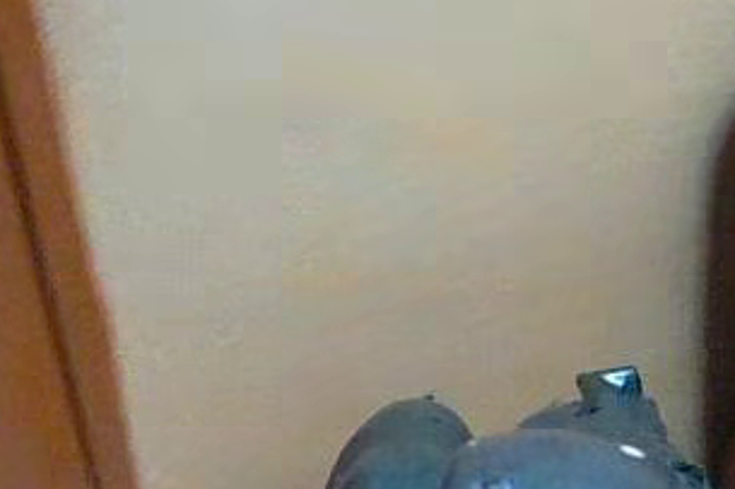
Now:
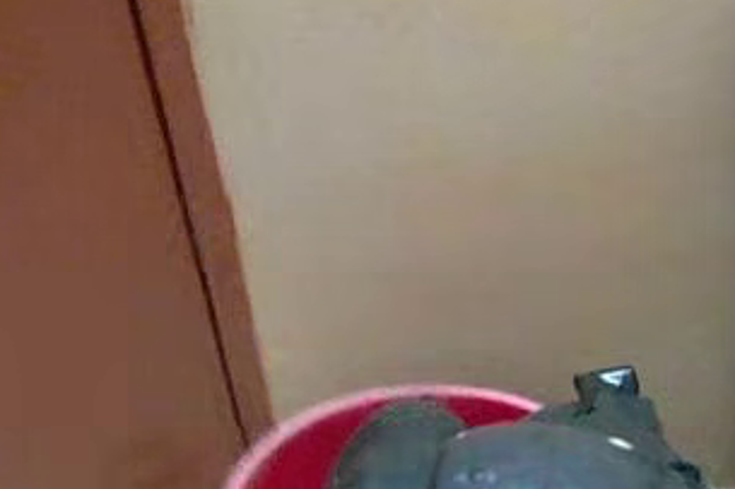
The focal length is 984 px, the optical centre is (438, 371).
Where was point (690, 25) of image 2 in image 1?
[631, 144]
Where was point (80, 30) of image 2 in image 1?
out of view
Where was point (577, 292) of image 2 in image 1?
[497, 419]
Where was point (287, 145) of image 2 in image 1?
[177, 251]
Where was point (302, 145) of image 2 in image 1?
[194, 252]
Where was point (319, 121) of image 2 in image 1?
[214, 226]
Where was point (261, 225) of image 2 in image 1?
[143, 336]
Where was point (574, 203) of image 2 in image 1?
[498, 326]
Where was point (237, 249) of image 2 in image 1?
[114, 361]
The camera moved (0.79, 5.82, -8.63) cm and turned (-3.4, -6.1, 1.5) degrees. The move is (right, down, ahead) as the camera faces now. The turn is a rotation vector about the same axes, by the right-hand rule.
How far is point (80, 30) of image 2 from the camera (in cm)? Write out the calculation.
In image 1: out of view, so can't triangulate
Depth by eye ≈ 71.4 cm
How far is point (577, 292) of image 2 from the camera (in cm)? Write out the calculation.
In image 1: (497, 419)
Lens distortion: small
Corrected for the turn = (497, 419) rotated by (3.4, 6.1, -1.5) degrees = (604, 358)
Parallax in y = 358 − 292 = 66 px
Pixels from centre = 358 − 371 = -13 px
Depth = (focal length × move down − pixels from centre × move ahead) ÷ parallax = (984 × 5.82 − (-13) × (-8.63)) ÷ 66 = (5726.88 − 112.19) ÷ 66 = 5614.69 ÷ 66 = 85.1 cm
